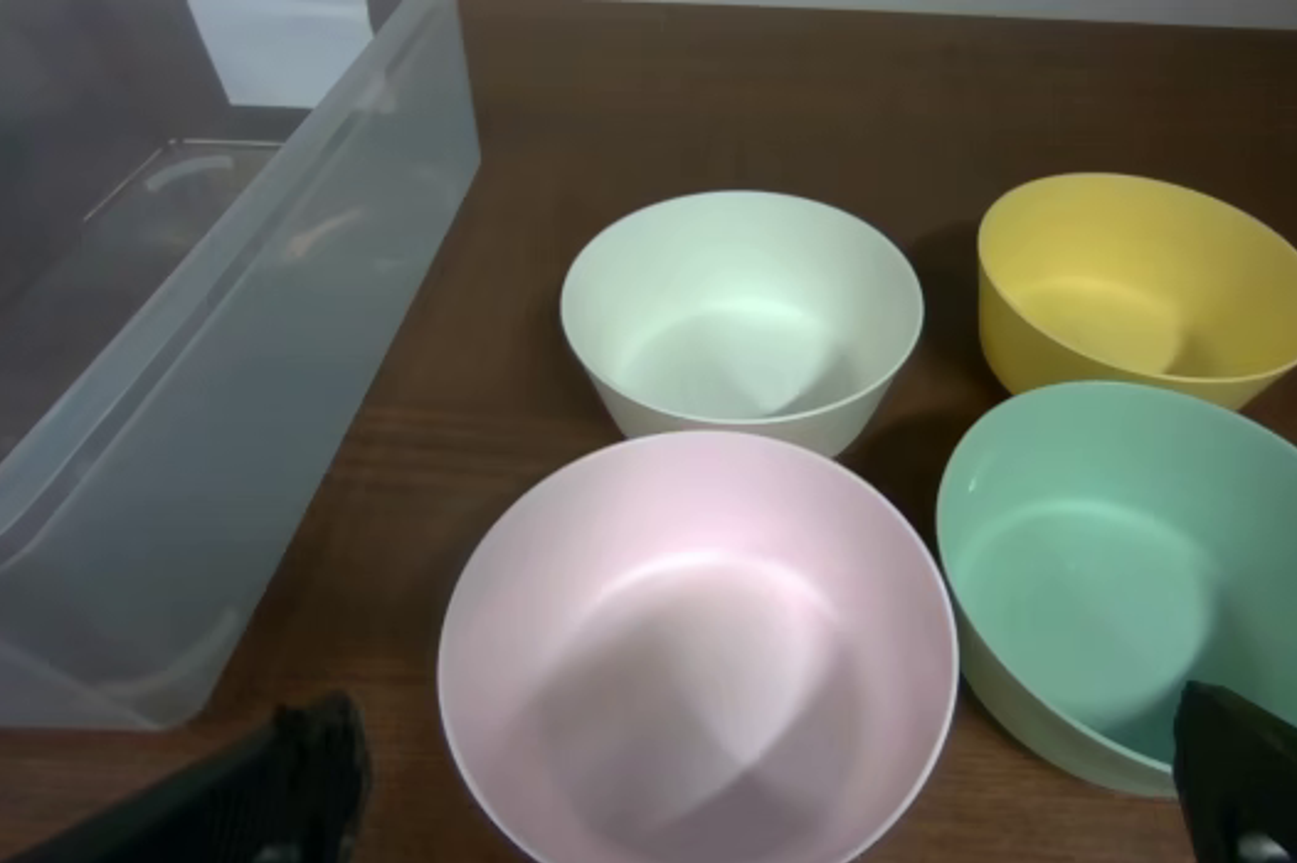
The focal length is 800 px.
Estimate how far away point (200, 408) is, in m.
0.194
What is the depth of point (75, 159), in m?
0.348
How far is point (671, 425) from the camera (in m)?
0.233
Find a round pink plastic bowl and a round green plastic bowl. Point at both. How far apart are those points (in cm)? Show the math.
Round pink plastic bowl: at (699, 654), depth ≈ 22.7 cm
Round green plastic bowl: at (1165, 580), depth ≈ 25.0 cm
Difference across the image ≈ 14.6 cm
Depth difference = 25.0 - 22.7 = 2.3 cm
Distance = √(difference across the image² + depth difference²) = √(14.6² + 2.3²) = 14.8 cm
